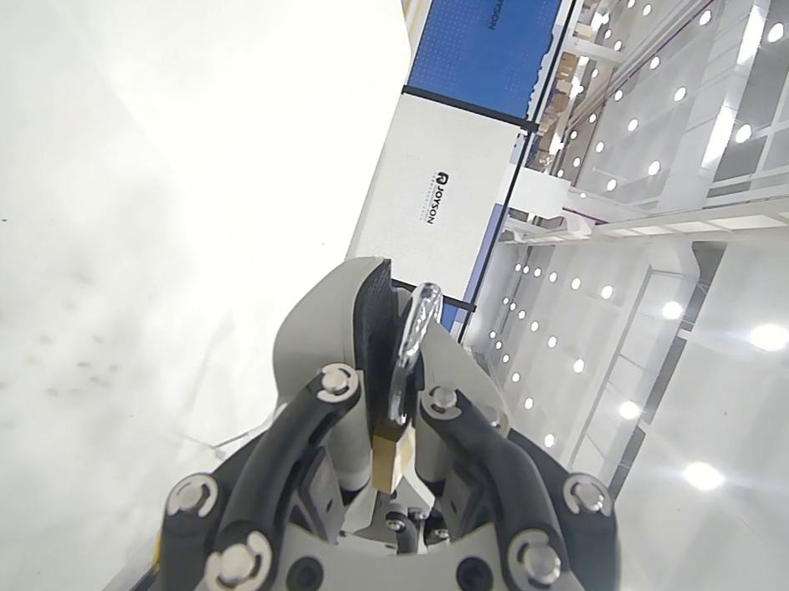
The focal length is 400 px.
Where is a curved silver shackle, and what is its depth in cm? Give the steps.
Position in the image: (427, 301)
Edge pixels: (394, 426), (432, 284)
Apparent span = √((432 − 394)² + (426 − 284)²) = 147 px
True span ≈ 4.5 cm
Distance from the camera = focal length × true span / apparent span = 400 × 4.5 / 147 = 12.2 cm
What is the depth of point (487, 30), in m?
2.551
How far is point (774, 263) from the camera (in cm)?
392.3
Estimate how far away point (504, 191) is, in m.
2.781
